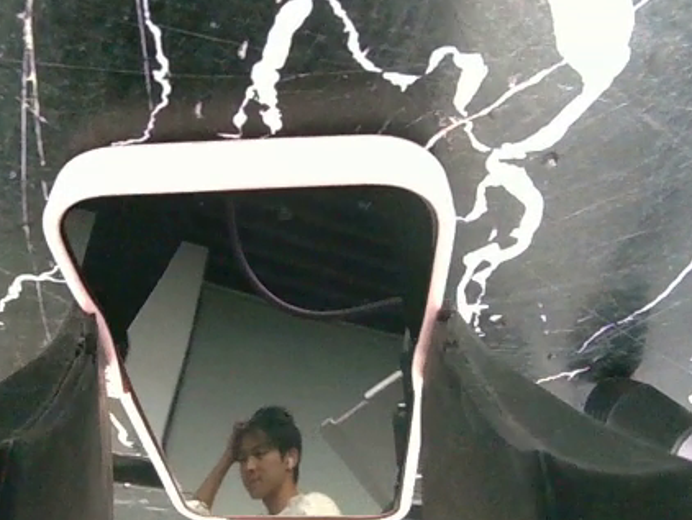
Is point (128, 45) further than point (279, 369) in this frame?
No

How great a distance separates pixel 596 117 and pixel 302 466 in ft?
0.39

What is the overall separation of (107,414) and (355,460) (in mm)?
86

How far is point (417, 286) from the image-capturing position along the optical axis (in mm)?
132

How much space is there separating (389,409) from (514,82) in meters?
0.09

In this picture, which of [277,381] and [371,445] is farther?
[371,445]

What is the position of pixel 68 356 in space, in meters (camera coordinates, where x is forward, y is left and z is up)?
(0.105, 0.047, -0.016)

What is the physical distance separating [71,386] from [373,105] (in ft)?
0.22

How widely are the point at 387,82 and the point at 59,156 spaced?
6.1cm

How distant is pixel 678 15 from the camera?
0.338 ft

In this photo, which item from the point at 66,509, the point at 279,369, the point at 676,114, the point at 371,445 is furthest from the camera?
the point at 371,445

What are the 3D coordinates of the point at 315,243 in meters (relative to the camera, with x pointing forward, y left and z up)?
(0.122, 0.006, 0.003)

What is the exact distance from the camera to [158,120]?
109 mm

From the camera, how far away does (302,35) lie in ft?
0.33

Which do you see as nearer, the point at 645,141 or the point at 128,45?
the point at 128,45

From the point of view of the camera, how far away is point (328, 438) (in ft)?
0.56

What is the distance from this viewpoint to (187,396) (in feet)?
0.52

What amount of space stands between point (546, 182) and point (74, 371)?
0.09 meters

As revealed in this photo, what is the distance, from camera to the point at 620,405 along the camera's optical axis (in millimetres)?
174

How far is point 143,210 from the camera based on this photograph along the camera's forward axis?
0.373 ft

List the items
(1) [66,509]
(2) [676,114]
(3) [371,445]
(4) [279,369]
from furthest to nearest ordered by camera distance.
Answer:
(3) [371,445] > (4) [279,369] > (2) [676,114] > (1) [66,509]

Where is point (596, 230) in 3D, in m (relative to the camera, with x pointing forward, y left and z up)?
(0.139, -0.052, 0.006)

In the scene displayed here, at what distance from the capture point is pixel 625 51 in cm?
10.7
